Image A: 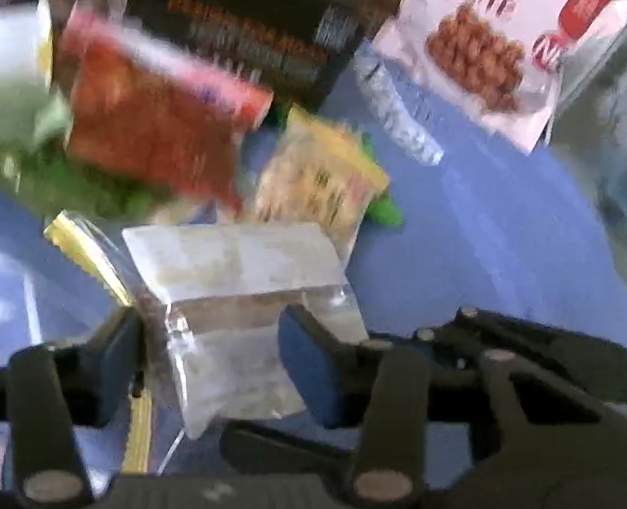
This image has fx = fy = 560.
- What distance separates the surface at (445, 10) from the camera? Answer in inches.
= 20.3
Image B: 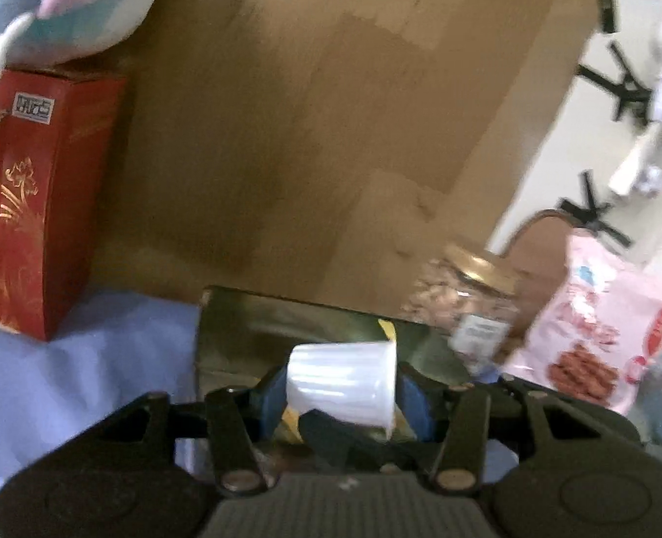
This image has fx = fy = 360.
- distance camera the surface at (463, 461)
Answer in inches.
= 2.4
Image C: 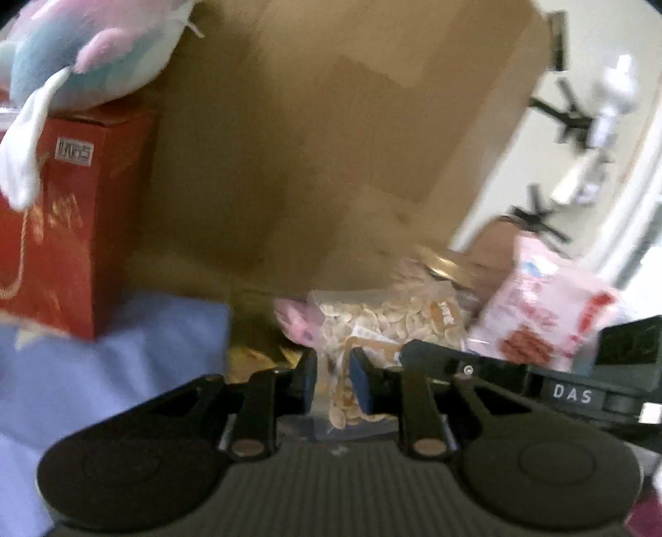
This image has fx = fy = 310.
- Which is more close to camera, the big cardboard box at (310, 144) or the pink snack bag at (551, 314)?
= big cardboard box
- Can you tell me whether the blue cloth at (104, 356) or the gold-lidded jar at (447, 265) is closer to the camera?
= blue cloth
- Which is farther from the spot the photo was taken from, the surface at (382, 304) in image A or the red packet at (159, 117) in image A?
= surface at (382, 304) in image A
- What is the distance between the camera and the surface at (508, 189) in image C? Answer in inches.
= 15.2
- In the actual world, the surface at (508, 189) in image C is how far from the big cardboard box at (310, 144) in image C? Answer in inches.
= 11.5
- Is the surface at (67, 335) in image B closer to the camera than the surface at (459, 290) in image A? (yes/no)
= Yes
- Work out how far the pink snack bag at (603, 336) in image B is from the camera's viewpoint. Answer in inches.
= 13.8
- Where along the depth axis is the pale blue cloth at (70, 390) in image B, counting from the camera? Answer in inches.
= 7.3
